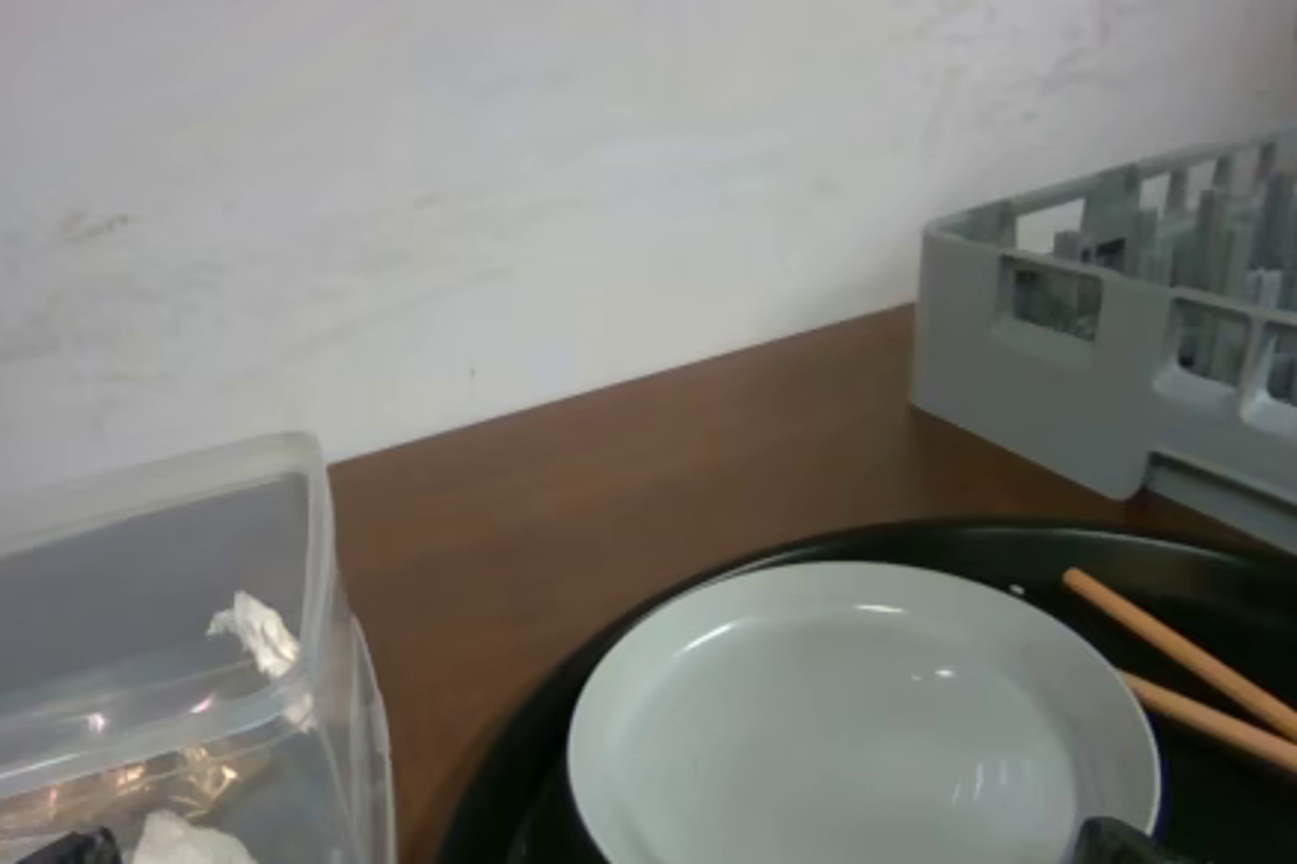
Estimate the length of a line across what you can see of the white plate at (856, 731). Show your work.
Real size ≈ 18.2 cm
Opposite edges: (571, 774), (1158, 774)
Size in pixels = 1158 − 571 = 587 px
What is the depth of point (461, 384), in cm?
62.9
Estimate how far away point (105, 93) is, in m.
0.49
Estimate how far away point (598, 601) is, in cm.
44.7
